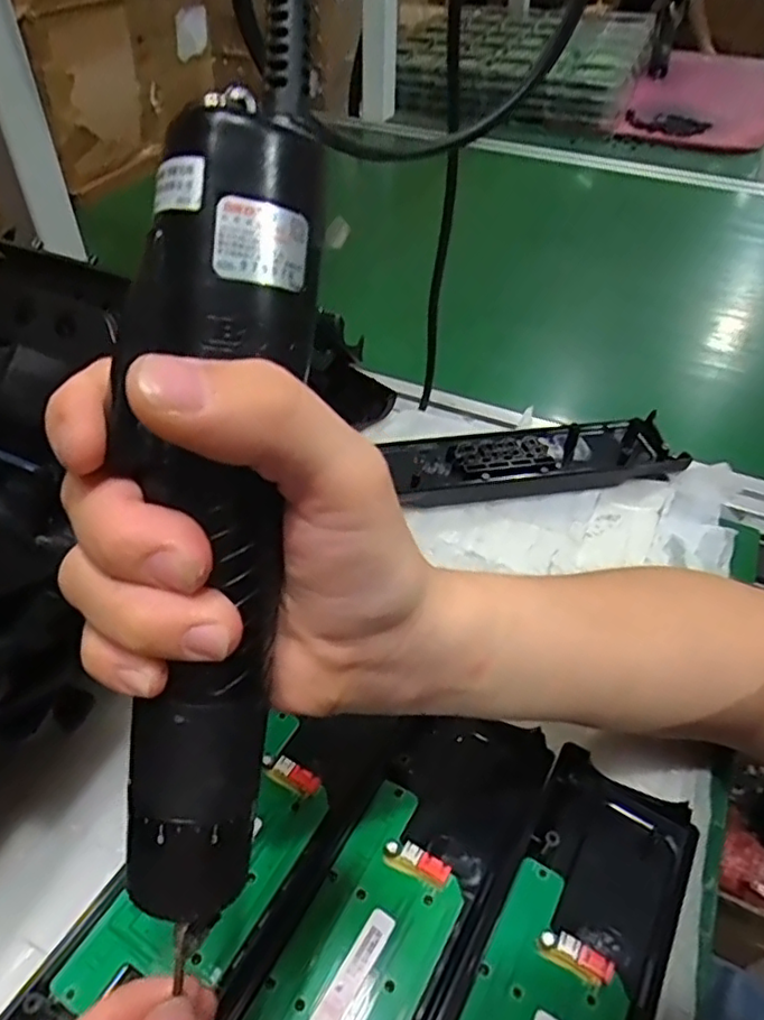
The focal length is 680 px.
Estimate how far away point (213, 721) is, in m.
0.149
